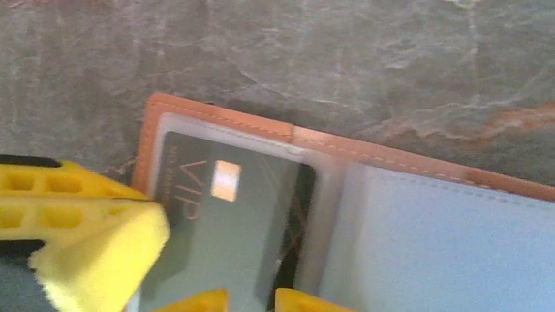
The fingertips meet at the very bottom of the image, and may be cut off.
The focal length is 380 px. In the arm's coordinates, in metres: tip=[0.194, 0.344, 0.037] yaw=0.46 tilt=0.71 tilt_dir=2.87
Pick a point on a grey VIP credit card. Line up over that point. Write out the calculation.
Grey VIP credit card: pixel (229, 246)
Going straight down, the gripper lands at: (285, 288)
Error right in the image ≈ -0.019 m
Error up in the image ≈ 0.009 m
Image right, in the arm's axes = (cos(yaw), sin(yaw)) = (cos(0.46), sin(0.46)) = (0.896, 0.444)
Image up, in the arm's axes = (-sin(yaw), cos(yaw)) = (-0.444, 0.896)
Move = error right * image right + error up * image up = -0.019 * (0.896, 0.444) + 0.009 * (-0.444, 0.896) = (-0.021, 0.000) m
New position = tip + move = (0.194, 0.344) + (-0.021, 0.000) = (0.173, 0.344) m
Distance to move = sqrt((-0.021)^2 + 0.000^2) = 0.021 m
Lined up before moving (within 0.02 m)? 0.021 >= 0.02, so no
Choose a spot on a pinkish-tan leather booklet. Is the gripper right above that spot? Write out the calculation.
Pinkish-tan leather booklet: pixel (229, 119)
Going straight down, the gripper lands at: (285, 288)
Error right in the image ≈ -0.021 m
Error up in the image ≈ 0.050 m
Image right, in the arm's axes = (cos(yaw), sin(yaw)) = (cos(0.46), sin(0.46)) = (0.896, 0.444)
Image up, in the arm's axes = (-sin(yaw), cos(yaw)) = (-0.444, 0.896)
Move = error right * image right + error up * image up = -0.021 * (0.896, 0.444) + 0.050 * (-0.444, 0.896) = (-0.041, 0.035) m
New position = tip + move = (0.194, 0.344) + (-0.041, 0.035) = (0.153, 0.379) m
Distance to move = sqrt((-0.041)^2 + 0.035^2) = 0.054 m
Lined up (within 0.02 m)? 0.054 >= 0.02, so no
